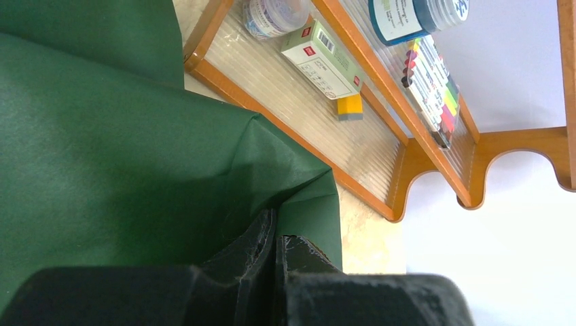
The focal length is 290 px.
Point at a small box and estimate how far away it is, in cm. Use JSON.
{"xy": [310, 50], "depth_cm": 36.0}
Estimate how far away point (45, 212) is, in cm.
12.5
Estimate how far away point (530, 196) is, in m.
0.516
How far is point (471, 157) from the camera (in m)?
0.535
